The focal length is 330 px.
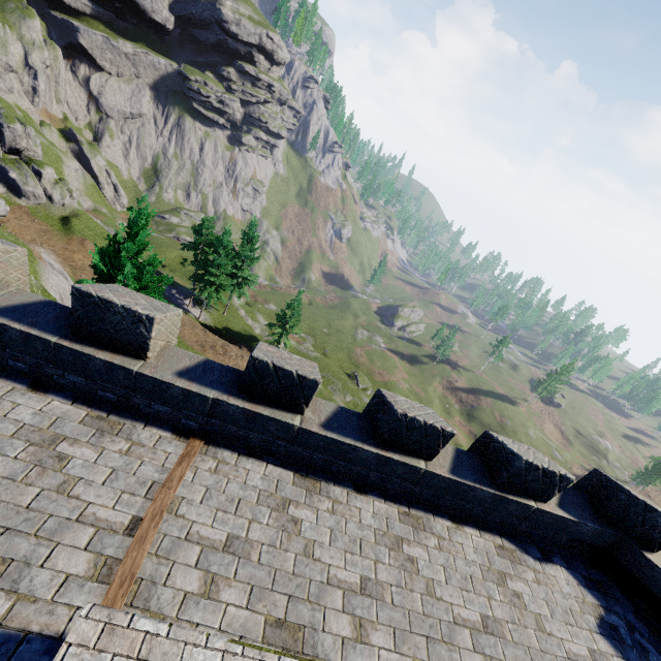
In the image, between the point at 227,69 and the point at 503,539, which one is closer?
the point at 503,539

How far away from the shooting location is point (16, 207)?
118ft

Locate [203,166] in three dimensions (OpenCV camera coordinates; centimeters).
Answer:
(-2833, -3665, 7400)

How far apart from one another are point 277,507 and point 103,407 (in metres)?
3.61

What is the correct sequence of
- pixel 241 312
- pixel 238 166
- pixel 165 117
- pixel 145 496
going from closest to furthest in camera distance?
1. pixel 145 496
2. pixel 241 312
3. pixel 165 117
4. pixel 238 166

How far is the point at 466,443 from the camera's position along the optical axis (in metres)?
61.0

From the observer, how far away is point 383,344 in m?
75.6

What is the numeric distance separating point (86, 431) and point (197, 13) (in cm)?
8859

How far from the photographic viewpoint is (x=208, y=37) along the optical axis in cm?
6669

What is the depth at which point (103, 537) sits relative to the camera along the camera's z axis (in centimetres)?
448

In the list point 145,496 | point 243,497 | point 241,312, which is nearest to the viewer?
point 145,496

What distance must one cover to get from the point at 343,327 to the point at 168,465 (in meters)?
68.6

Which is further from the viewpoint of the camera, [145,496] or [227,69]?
[227,69]

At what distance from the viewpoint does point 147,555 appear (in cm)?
452

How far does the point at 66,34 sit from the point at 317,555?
88.4 meters

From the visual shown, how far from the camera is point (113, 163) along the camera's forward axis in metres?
63.6

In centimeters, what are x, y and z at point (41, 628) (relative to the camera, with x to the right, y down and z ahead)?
(-318, 328, 364)

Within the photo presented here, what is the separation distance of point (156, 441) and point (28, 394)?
88.2 inches

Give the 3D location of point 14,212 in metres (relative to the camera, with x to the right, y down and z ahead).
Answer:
(-33.83, -12.68, 35.44)

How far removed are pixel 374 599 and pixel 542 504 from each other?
14.3 feet

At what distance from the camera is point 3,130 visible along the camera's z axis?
116 feet

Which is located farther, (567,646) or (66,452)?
(567,646)

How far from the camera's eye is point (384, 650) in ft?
15.6
